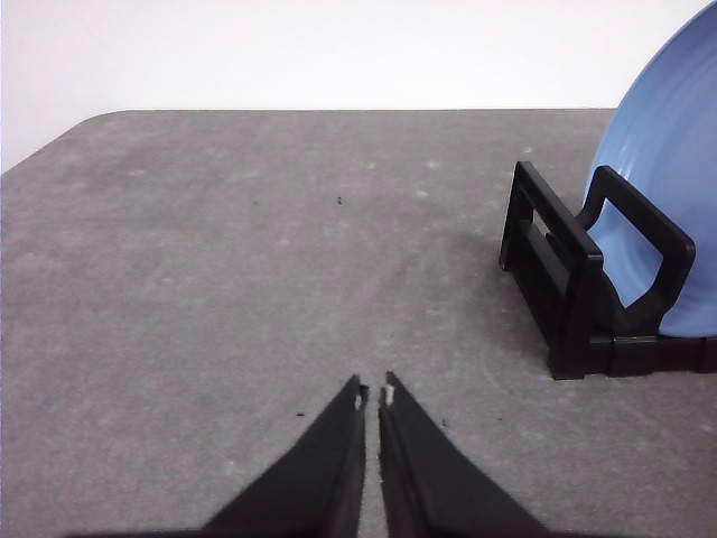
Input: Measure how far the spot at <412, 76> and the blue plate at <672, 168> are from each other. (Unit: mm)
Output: 416 millimeters
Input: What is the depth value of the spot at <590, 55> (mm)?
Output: 657 millimeters
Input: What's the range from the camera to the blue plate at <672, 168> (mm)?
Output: 330 millimeters
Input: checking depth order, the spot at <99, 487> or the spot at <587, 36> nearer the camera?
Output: the spot at <99, 487>
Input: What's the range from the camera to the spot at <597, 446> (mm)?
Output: 242 millimeters
